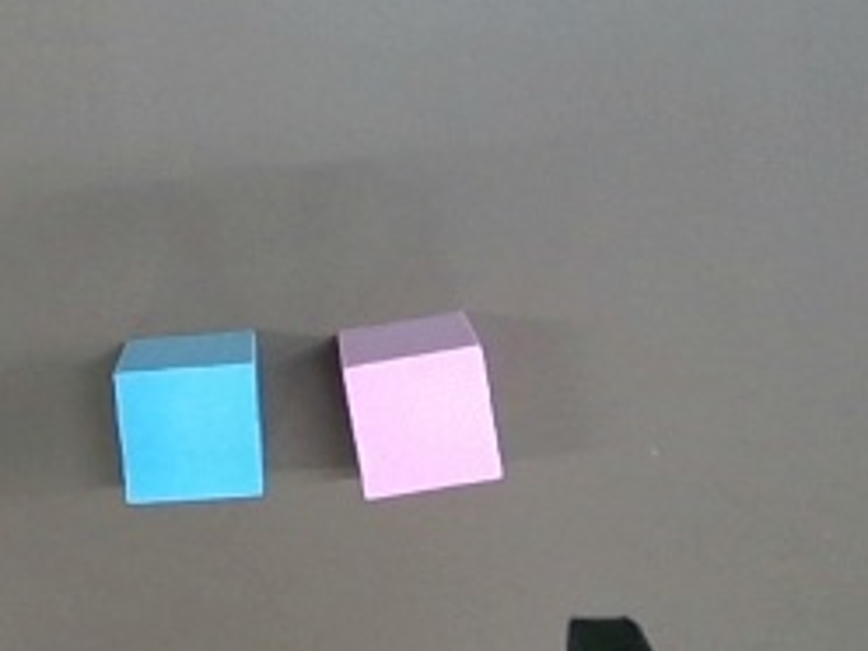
Question: To get to the pink block near x=418, y=393, must the blue block near x=187, y=390 move right or left in the picture?
Answer: right

Question: Check this for me: is the blue block near x=187, y=390 wider than 0.1 m?
Answer: No

Question: Is the pink block near x=418, y=393 too wide for fingers limited to a 0.1 m opening?
Answer: No

